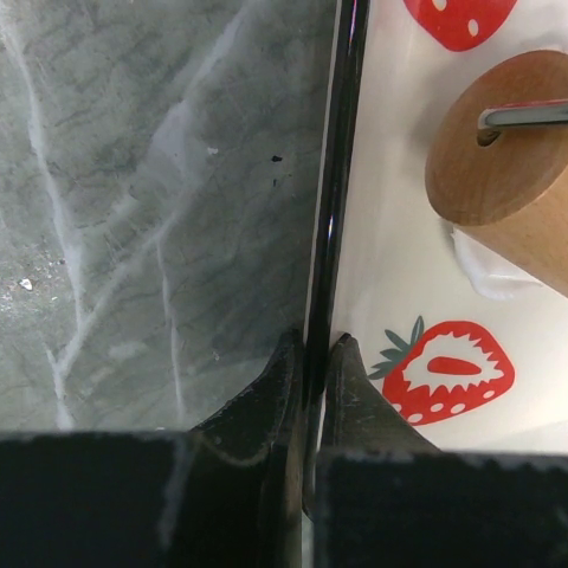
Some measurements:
fingertip plane to the strawberry plate at column 502, row 369: 0.7 inches
side offset from the fingertips to the strawberry plate at column 502, row 369: 2.6 inches right
sensor-to-pale wooden roller at column 567, row 195 distance: 3.7 inches
